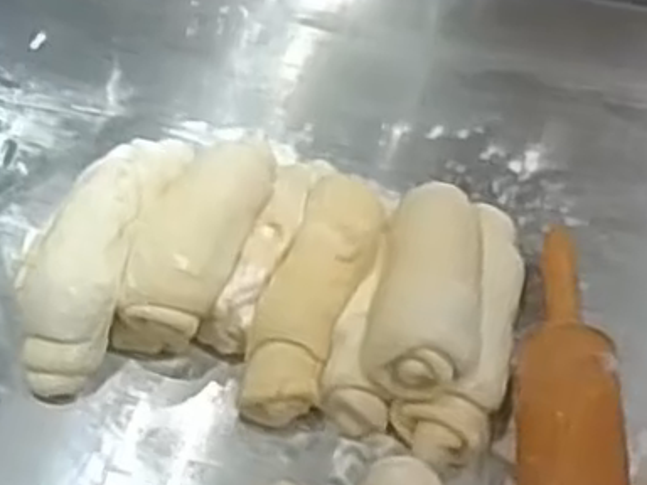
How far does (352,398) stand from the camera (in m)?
0.616

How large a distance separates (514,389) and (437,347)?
66 mm

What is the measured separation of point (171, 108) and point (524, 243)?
26.7 centimetres

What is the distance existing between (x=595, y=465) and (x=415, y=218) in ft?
0.588

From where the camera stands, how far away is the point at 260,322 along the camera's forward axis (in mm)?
629

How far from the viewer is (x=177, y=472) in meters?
0.602

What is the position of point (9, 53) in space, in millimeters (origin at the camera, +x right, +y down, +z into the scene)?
(-242, -147, 827)

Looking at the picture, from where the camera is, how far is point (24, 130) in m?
0.765

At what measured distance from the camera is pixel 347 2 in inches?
33.83

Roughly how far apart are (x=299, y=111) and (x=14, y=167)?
207mm

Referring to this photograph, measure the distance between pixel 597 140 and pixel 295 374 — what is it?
308mm

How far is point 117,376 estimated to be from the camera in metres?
0.633

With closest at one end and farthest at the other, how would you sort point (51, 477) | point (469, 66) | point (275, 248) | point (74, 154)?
point (51, 477) → point (275, 248) → point (74, 154) → point (469, 66)

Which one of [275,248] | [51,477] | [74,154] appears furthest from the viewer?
[74,154]

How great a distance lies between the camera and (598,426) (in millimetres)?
582

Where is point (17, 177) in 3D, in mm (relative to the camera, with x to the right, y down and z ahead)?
(-209, -45, 735)

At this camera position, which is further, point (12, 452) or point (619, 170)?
point (619, 170)

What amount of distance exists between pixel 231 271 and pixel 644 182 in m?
0.306

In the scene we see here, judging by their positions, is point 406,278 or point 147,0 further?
point 147,0

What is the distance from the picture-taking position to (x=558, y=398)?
0.592 metres

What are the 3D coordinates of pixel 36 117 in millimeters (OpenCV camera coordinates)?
(-206, -91, 774)

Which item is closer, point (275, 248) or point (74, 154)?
point (275, 248)

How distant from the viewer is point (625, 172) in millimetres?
779
